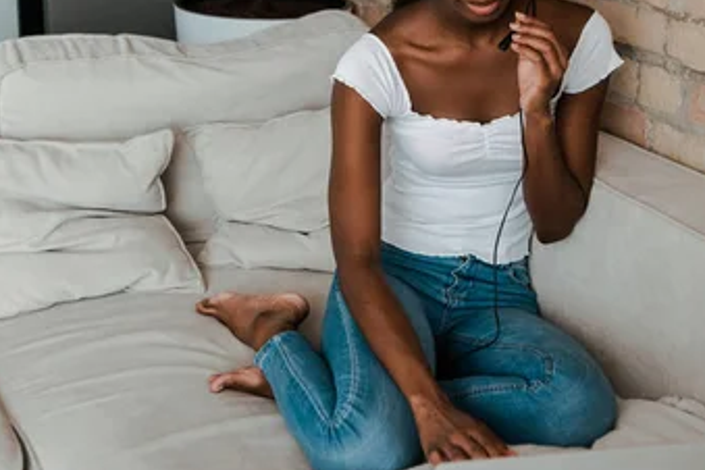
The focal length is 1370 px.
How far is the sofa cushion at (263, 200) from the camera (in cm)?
264.1
